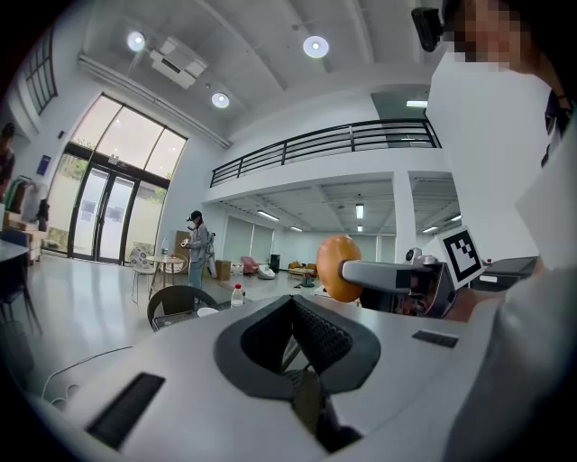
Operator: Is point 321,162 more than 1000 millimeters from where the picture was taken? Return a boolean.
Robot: True
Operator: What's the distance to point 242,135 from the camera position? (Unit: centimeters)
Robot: It's roughly 383.8 centimeters from the lens.
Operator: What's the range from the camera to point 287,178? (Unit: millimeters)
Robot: Its depth is about 2463 millimeters.
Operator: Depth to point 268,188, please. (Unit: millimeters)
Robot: Roughly 2716 millimeters from the viewpoint.
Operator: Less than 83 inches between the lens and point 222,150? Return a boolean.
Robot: False
